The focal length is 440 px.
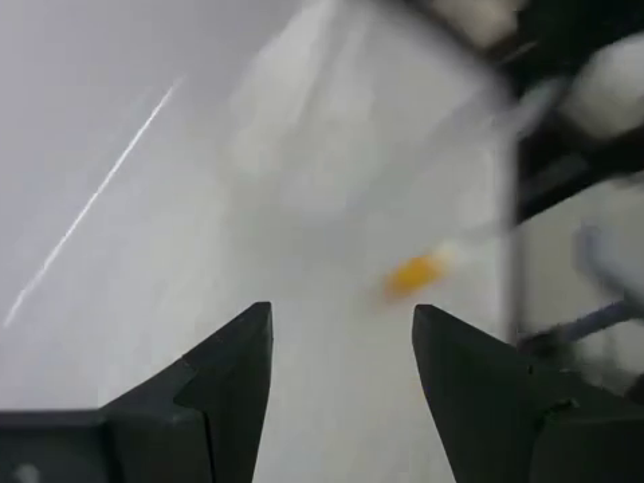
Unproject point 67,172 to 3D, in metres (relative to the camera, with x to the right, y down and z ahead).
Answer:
(-0.158, -0.043, 0.264)

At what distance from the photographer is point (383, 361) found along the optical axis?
1.069 ft

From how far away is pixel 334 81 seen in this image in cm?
46.3

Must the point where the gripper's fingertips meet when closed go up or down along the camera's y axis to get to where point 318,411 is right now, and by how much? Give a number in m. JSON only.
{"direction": "down", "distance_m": 0.090}

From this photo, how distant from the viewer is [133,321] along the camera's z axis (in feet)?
0.803

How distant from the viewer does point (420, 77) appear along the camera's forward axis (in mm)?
571

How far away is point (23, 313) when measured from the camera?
0.217 m

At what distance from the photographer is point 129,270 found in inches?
10.10

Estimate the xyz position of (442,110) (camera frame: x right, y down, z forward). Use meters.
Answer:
(0.152, -0.166, 0.560)

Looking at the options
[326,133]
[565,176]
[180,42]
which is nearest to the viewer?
[180,42]

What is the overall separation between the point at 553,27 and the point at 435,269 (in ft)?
0.598

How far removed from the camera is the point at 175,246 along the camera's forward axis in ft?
0.918

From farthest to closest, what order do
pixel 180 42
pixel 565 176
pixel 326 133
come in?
pixel 565 176 > pixel 326 133 > pixel 180 42

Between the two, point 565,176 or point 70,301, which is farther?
point 565,176

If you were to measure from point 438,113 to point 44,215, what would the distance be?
0.457m

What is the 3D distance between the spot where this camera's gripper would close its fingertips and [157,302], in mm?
182

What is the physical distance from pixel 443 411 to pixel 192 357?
5.2 centimetres

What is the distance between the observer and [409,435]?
0.308m

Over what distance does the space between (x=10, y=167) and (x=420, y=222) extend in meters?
0.336

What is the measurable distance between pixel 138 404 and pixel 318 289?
0.269 m

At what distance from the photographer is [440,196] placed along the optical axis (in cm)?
47.0

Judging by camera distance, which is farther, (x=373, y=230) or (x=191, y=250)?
(x=373, y=230)

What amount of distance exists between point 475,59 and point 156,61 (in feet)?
1.666

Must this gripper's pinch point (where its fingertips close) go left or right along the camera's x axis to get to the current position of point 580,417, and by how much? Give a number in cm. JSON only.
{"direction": "right", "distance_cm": 2.7}

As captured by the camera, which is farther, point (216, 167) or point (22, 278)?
point (216, 167)

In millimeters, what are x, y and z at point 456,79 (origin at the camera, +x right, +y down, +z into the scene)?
(191, -229, 625)

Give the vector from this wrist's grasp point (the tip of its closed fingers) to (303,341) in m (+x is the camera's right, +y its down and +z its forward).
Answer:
(-0.019, 0.049, 0.188)
